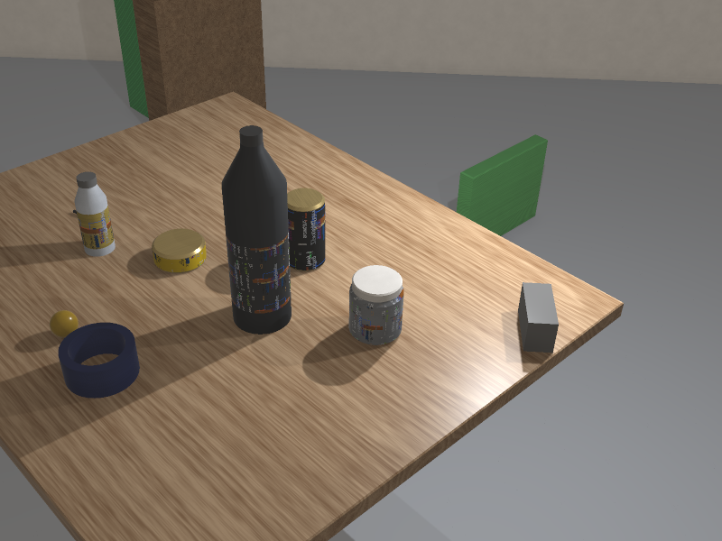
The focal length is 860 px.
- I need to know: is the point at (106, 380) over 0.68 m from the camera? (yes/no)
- yes
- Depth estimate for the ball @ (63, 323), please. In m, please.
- 1.23 m
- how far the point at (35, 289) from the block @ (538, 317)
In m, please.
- 0.77 m
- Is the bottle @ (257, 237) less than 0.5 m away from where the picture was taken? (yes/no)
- no
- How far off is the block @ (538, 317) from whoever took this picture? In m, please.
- 1.23 m
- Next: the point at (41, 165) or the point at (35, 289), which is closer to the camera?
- the point at (35, 289)
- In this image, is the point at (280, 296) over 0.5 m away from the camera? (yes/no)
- yes
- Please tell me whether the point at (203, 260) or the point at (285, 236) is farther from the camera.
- the point at (203, 260)
